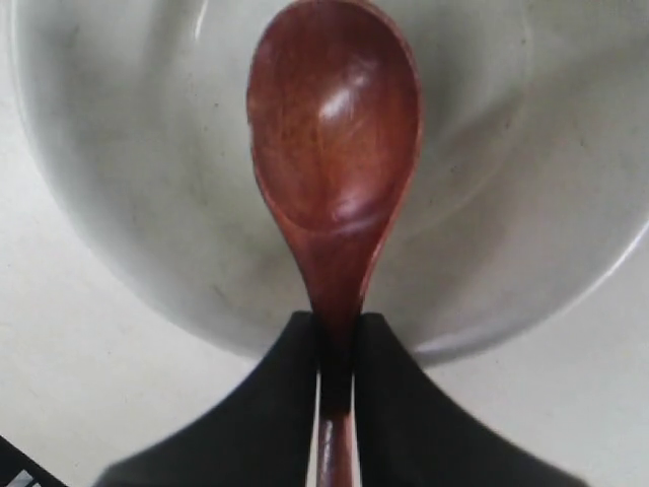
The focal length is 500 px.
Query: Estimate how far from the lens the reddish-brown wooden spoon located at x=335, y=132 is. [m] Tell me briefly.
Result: 0.107 m from the camera.
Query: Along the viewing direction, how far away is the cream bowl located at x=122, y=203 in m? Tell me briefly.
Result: Roughly 0.121 m.
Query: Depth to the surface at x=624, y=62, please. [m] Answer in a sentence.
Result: The depth is 0.098 m.
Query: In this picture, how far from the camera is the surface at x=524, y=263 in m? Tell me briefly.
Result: Somewhere near 0.119 m.
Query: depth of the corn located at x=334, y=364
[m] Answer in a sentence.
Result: I can't find the corn in this picture.
